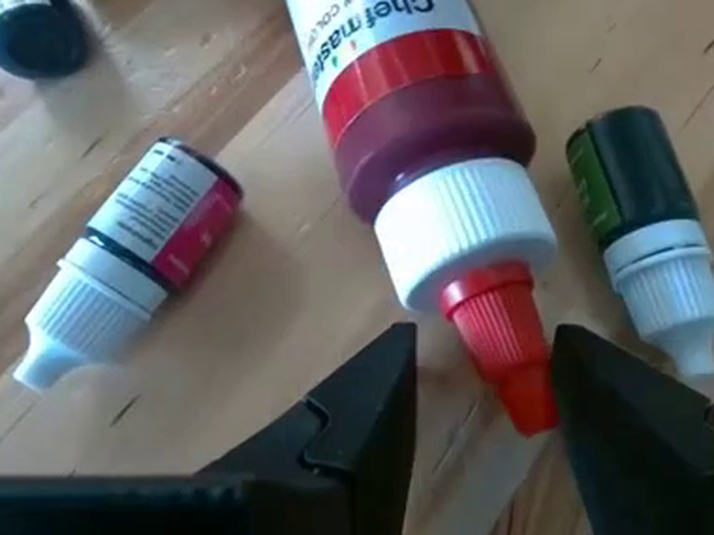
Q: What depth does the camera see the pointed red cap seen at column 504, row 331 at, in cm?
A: 9.1 cm.
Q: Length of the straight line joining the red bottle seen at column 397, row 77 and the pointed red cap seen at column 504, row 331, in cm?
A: 4.4 cm.
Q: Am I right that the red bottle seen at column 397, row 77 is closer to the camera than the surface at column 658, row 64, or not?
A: Yes.
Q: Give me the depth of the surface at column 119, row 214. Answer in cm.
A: 11.6 cm.
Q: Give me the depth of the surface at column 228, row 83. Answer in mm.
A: 144 mm.
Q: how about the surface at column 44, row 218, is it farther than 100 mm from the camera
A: Yes.
